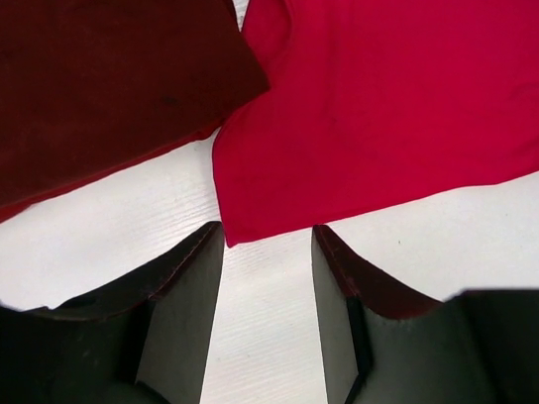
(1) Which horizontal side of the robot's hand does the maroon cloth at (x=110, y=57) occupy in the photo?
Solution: left
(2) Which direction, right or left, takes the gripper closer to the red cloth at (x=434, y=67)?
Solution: right
